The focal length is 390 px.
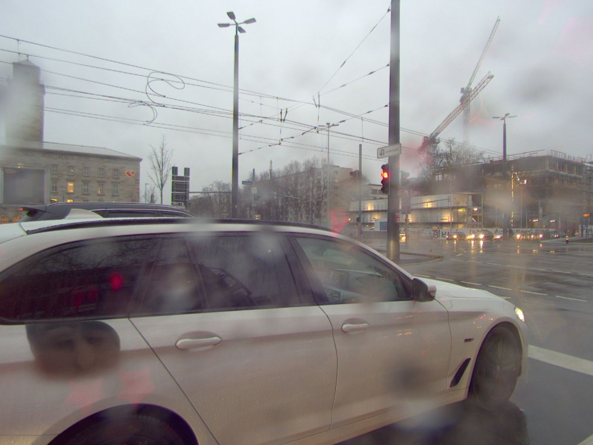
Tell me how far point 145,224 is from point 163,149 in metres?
21.7

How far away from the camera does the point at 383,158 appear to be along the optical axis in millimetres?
15020

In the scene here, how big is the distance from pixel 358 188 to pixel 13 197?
45.9 metres

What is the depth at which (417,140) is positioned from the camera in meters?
14.5

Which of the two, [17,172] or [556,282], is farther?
[17,172]

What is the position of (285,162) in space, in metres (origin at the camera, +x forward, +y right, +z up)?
(23.27, -0.71, 3.45)

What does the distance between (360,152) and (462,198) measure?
65.1 meters

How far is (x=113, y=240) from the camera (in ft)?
6.22

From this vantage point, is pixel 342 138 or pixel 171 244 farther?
pixel 342 138

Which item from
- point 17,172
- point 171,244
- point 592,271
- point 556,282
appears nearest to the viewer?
point 171,244

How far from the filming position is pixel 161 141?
2152 cm

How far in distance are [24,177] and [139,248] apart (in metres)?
53.9

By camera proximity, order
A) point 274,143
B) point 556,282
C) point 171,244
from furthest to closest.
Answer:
point 274,143 → point 556,282 → point 171,244

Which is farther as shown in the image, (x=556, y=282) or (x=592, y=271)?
(x=592, y=271)

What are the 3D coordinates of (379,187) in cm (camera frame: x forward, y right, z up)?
(1529, 323, 131)

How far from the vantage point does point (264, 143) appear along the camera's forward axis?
23.1 m

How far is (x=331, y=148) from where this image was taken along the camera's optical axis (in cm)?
1531

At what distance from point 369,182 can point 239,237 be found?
13399mm

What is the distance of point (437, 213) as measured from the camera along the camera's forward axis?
3096 inches

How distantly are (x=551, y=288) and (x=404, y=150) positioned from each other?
7.15 m

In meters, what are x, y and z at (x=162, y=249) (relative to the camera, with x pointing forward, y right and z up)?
(2.04, -0.72, -0.14)

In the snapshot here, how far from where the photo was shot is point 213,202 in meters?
2.23

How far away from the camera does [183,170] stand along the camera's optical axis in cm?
4185
